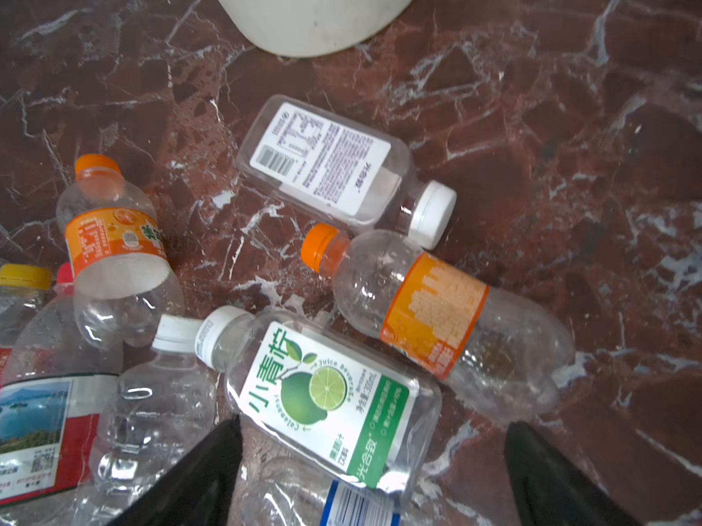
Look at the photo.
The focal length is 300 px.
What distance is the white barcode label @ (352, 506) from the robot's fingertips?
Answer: Approximately 10.0 cm.
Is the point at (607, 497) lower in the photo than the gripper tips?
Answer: Yes.
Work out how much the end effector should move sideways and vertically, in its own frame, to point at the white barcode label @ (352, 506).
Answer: Left: 0.8 cm, down: 9.6 cm.
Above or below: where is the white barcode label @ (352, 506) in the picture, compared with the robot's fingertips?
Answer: Below.
